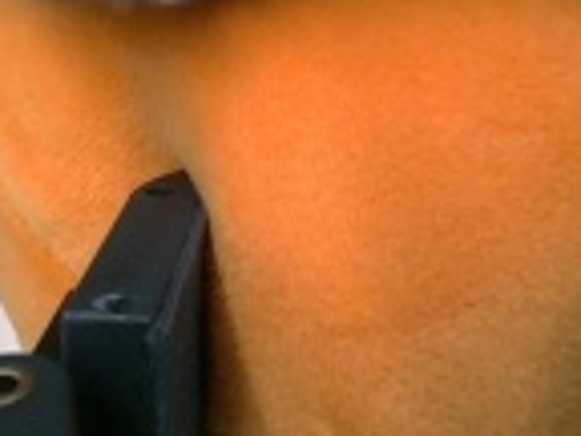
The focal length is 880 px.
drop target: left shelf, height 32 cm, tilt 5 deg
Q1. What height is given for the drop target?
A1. The drop target's height is 32 cm.

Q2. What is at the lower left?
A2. A black gripper finger

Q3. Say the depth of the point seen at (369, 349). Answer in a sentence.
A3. The camera is separated from the point seen at (369, 349) by 81 millimeters.

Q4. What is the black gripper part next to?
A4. The black gripper part is next to a fuzzy-looking orange surface.

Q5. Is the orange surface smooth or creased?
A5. The orange surface has a crease or fold in it.

